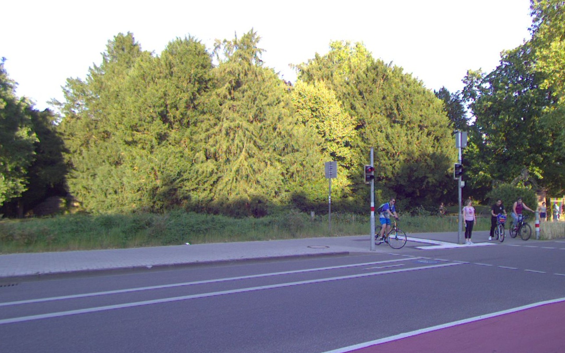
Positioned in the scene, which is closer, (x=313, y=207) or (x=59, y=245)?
(x=59, y=245)

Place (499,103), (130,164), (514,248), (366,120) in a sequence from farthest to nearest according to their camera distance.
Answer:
(499,103), (366,120), (130,164), (514,248)

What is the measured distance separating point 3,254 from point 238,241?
7.08 metres

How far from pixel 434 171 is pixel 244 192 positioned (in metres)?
16.8

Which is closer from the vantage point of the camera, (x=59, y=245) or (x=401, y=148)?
(x=59, y=245)

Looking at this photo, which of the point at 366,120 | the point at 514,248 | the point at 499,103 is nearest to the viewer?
the point at 514,248

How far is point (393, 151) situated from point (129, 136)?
80.7 ft

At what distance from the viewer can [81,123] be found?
134ft

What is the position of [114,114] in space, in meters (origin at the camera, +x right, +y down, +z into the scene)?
(-13.32, -4.74, 34.96)

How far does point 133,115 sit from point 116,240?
20767 millimetres

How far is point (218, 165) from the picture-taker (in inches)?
1427

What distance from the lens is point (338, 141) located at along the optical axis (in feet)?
132

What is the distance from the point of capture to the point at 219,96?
3814 centimetres

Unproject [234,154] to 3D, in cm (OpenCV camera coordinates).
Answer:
(-397, -181, 3632)

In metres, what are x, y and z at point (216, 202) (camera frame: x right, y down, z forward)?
(-5.32, 2.09, 35.27)

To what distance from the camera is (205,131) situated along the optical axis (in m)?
36.2

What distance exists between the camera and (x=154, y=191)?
32511 millimetres

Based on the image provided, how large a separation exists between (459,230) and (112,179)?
1026 inches

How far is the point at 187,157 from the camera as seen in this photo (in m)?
36.0

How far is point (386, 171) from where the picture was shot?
38.7 metres

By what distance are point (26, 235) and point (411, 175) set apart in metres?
31.0

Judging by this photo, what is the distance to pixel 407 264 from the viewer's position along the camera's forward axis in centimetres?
1027
